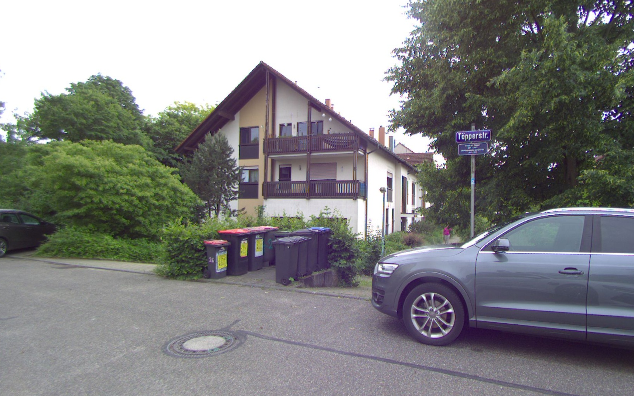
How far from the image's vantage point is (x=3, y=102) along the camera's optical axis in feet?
90.8

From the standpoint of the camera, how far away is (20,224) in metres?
13.0

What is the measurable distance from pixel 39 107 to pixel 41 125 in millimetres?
1899

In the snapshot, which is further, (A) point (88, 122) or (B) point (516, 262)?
(A) point (88, 122)

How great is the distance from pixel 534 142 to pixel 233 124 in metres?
22.1

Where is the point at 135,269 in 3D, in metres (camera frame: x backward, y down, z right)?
(-9.43, 1.76, -4.58)

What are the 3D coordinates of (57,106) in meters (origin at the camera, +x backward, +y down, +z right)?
(-27.38, -6.32, -18.63)

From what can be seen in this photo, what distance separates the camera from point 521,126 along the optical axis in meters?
6.43

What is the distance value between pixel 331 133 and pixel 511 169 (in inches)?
568

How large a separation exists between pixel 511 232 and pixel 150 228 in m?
14.0

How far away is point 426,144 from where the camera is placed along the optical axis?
1019 centimetres

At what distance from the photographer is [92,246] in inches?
512

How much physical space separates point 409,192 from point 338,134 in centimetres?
1831

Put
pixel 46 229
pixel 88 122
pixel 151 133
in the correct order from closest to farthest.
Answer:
1. pixel 46 229
2. pixel 88 122
3. pixel 151 133

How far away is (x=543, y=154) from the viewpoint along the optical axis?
7.11 metres

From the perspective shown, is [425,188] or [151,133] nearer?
[425,188]

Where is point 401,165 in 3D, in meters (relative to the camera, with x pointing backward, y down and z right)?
(-31.57, -2.72, 7.43)

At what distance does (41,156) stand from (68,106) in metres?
19.1

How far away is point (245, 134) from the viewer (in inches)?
1207

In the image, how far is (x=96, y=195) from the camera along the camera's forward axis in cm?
1310

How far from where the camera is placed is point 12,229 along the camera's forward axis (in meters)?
12.8

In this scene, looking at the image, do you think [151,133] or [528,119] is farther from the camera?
[151,133]

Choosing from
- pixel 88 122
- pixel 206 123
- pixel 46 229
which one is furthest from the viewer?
pixel 88 122
